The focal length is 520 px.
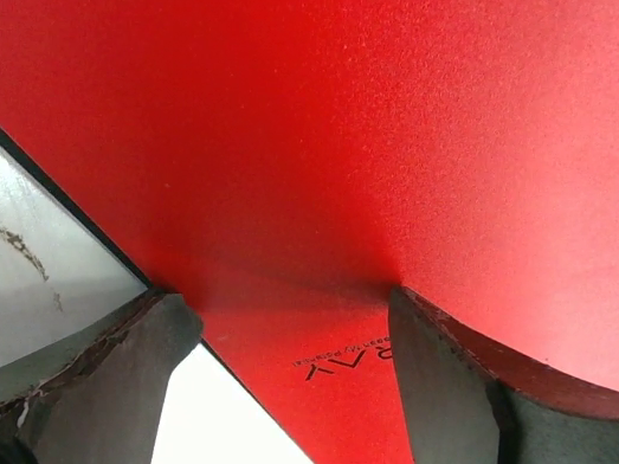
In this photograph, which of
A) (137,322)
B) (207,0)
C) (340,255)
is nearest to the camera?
(207,0)

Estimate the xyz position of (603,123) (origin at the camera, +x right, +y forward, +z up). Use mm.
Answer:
(67, 120, 25)

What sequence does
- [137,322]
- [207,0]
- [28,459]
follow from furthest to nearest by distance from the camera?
1. [137,322]
2. [207,0]
3. [28,459]

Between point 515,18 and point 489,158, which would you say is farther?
point 489,158

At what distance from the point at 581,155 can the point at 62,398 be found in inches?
4.79

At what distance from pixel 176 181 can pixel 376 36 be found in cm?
5.2

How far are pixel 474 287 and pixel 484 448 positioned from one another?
77 millimetres

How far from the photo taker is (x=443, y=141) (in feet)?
0.384

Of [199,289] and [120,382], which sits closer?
[120,382]

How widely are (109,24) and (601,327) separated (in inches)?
6.78

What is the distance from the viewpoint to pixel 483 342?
0.100m

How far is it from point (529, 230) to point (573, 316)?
0.047 metres

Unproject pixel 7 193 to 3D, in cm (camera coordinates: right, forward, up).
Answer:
(-6.4, 10.6, 0.8)

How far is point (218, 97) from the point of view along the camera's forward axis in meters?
0.102

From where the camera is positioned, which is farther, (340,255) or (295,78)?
(340,255)

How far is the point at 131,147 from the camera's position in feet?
0.348

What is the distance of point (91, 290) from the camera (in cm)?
12.5

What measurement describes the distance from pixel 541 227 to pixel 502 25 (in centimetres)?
5.9

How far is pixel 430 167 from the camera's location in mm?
121

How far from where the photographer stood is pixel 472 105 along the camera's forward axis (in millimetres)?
112

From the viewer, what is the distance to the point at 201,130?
10.6 centimetres

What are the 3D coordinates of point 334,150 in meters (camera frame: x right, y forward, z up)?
(0.005, 0.114, 0.018)

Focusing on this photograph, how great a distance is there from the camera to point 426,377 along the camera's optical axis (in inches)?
4.25
